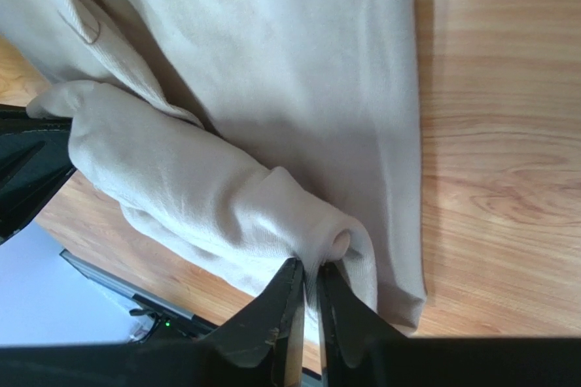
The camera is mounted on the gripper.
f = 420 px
> Which side would I find the cloth @ (278, 57) on relative to my fingers, left or right? Answer in a sentence.
With the gripper as reference, the cloth @ (278, 57) sits to the left.
> What is the depth value of the cloth @ (278, 57) in cm? Round it. Answer in a sentence.
The distance from the camera to the cloth @ (278, 57) is 15 cm.
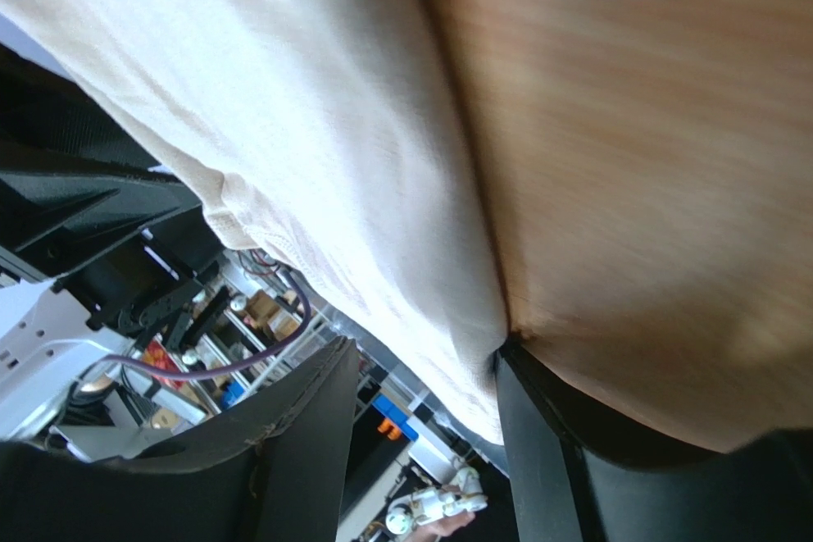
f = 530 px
> Which side would I find the cloth @ (279, 92) on relative to my fingers, left or right? Answer in a sentence.
With the gripper as reference, the cloth @ (279, 92) sits to the left.
> What is the depth value of the cloth @ (279, 92) in cm? Round it. Answer in a sentence.
The distance from the camera to the cloth @ (279, 92) is 10 cm.
